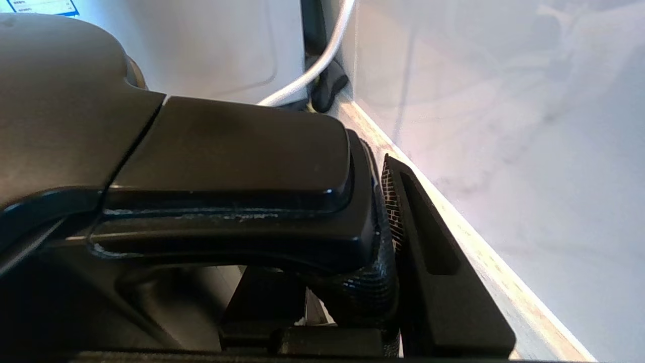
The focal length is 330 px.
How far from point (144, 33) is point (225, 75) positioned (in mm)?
95

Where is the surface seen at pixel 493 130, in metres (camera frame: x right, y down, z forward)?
(0.119, -0.037, 0.228)

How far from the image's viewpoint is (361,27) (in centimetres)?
34.7

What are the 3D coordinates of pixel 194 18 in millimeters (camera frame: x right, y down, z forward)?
(-140, -178, 348)

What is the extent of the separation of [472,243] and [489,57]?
154 millimetres

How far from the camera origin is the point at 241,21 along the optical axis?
374 mm

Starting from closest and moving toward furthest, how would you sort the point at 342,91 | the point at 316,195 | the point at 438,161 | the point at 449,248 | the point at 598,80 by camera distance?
the point at 316,195, the point at 449,248, the point at 598,80, the point at 438,161, the point at 342,91

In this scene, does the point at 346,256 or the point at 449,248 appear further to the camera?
the point at 449,248

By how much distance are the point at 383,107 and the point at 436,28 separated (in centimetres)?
11.8

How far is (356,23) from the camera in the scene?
35.4 centimetres

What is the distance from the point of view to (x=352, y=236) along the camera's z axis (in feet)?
0.204

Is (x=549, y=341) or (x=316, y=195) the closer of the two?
(x=316, y=195)

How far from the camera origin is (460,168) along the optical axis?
0.273m

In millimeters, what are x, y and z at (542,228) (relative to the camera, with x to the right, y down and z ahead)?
(145, 30, 215)

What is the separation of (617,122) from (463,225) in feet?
0.503

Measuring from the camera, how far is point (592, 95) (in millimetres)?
161

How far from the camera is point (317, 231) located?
0.061 metres

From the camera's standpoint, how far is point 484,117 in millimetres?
232

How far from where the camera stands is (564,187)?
0.626 feet

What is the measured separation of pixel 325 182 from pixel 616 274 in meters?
0.204

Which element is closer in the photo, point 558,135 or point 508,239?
point 558,135

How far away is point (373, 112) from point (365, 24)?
3.73 inches

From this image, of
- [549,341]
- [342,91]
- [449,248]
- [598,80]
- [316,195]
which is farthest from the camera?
[342,91]
